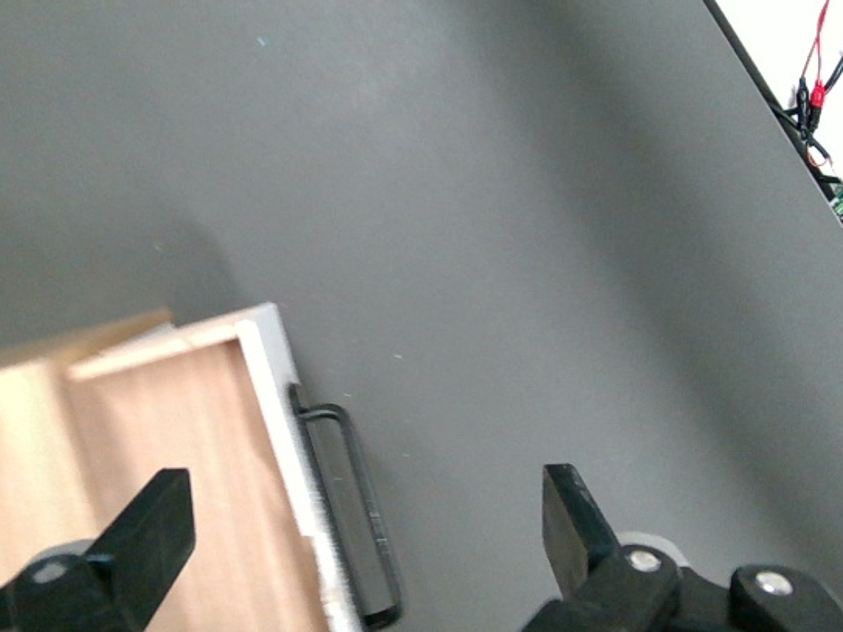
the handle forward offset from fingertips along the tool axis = 9.6in
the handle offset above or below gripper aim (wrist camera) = down: 7.9in
